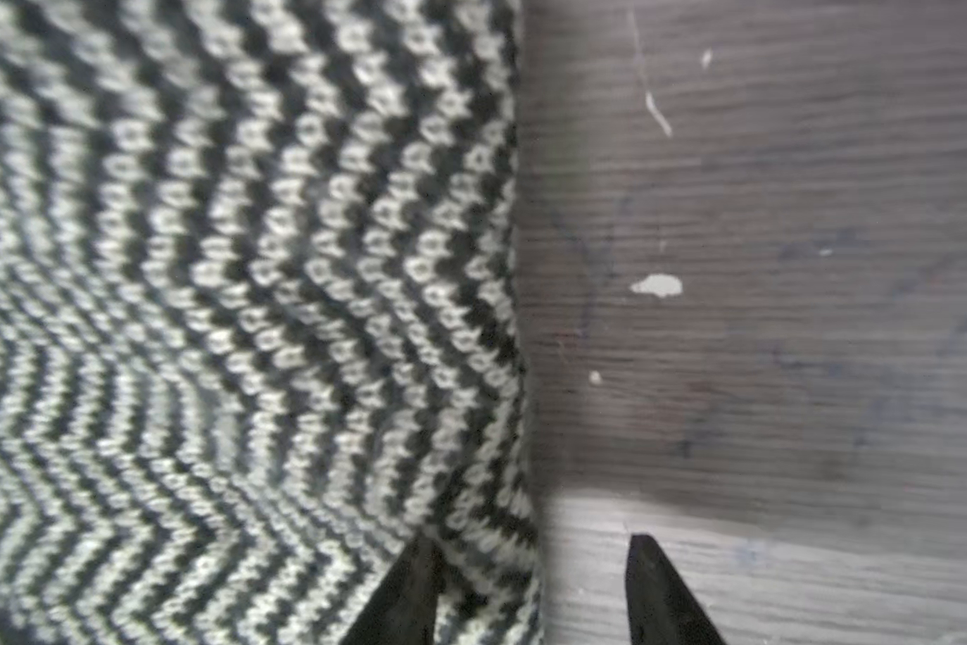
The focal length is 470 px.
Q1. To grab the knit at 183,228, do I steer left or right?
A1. Pretty sure it's left.

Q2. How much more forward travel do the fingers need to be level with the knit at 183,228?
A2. The knit at 183,228: 0.9 centimetres.

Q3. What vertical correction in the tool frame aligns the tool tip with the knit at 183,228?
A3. It's 6.1 centimetres up.

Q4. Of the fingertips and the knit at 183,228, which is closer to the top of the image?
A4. The knit at 183,228 is closer to the top edge than the fingertips.

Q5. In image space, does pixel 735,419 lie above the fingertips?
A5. Yes.

